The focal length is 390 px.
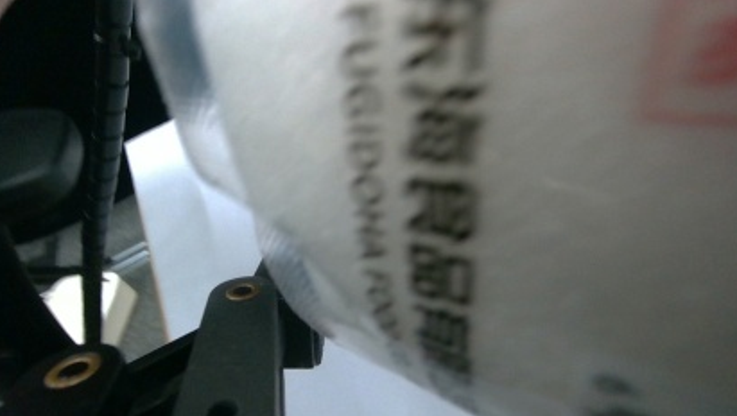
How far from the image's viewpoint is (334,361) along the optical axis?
189mm

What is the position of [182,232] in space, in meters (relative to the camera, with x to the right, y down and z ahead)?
(-0.127, 0.017, 0.264)

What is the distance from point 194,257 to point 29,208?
0.086m

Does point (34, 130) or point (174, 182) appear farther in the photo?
point (174, 182)

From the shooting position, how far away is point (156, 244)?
0.262 meters

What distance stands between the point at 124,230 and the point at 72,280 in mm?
257

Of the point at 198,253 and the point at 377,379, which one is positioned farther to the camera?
the point at 198,253

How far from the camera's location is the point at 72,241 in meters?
1.280

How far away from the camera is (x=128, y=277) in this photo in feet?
3.805

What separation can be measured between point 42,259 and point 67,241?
84mm

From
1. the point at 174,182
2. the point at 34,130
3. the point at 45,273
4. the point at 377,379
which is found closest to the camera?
the point at 377,379

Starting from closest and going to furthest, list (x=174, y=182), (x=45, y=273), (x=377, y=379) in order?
(x=377, y=379) < (x=174, y=182) < (x=45, y=273)

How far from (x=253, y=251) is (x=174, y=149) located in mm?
145

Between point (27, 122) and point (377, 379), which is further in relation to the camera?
point (27, 122)

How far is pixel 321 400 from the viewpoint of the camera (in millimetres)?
178

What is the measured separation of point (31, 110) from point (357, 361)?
23.6 centimetres

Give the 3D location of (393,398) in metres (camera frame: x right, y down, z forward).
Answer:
(0.011, 0.085, 0.173)

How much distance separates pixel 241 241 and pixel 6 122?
5.64 inches

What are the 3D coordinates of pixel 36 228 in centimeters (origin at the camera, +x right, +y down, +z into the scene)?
(-102.5, 6.4, 119.1)

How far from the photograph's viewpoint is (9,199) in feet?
0.611

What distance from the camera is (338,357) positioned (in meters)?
0.190

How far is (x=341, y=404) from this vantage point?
0.577 feet

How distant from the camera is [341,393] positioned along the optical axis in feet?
0.587
